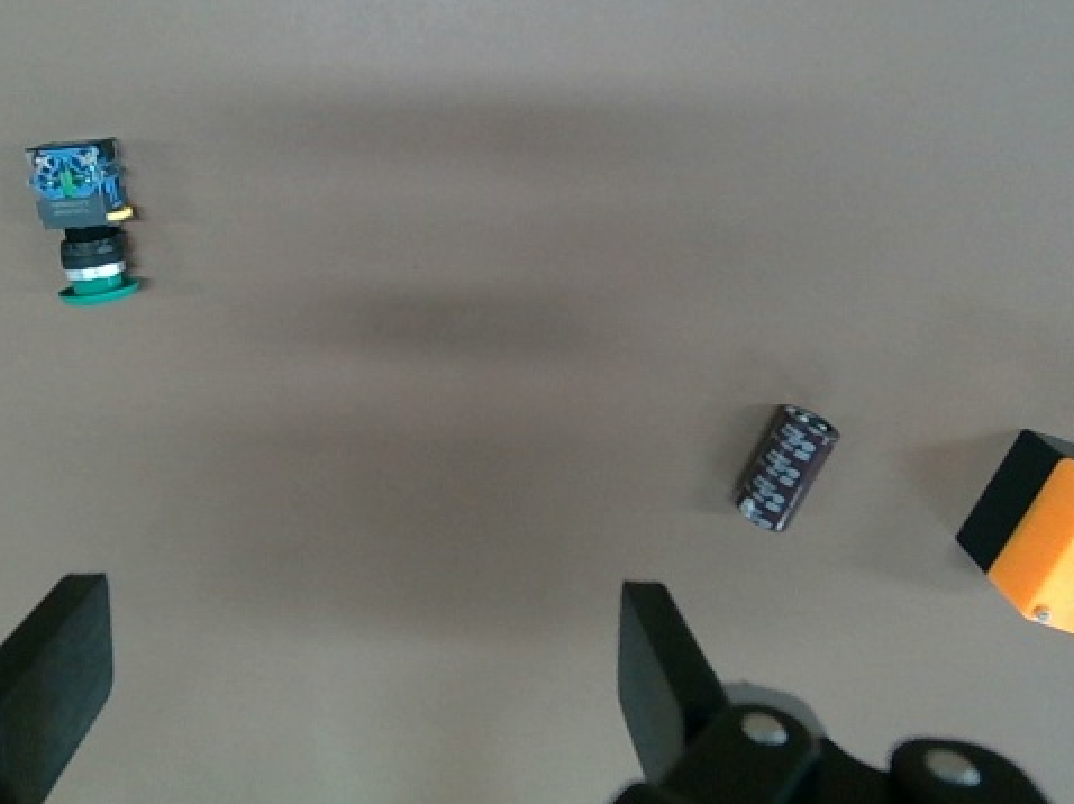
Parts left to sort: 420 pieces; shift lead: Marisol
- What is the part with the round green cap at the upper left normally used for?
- It is a push button, normally pressed by hand to start or switch a machine.
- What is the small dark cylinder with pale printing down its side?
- It looks like an electrolytic capacitor.
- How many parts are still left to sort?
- 420 pieces
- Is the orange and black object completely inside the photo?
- No, it is cut off by the right edge.
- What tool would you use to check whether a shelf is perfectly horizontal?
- A spirit level
